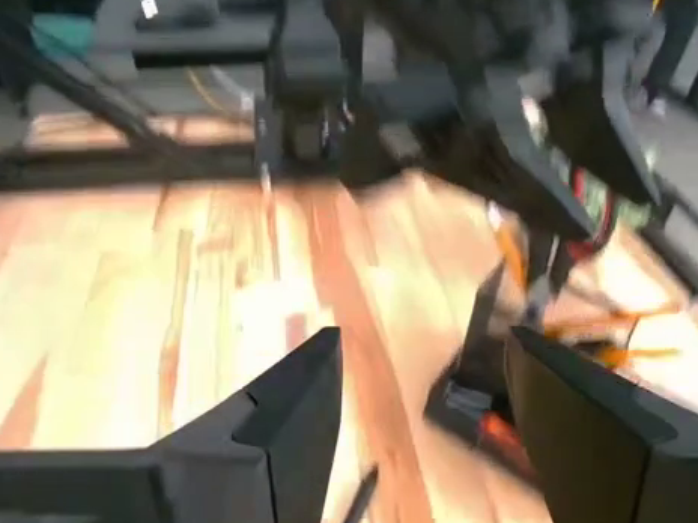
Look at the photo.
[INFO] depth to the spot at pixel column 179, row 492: 3.8 centimeters
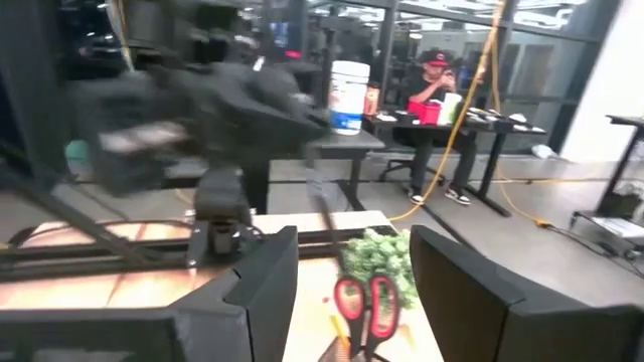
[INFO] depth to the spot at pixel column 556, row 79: 443.2 centimeters
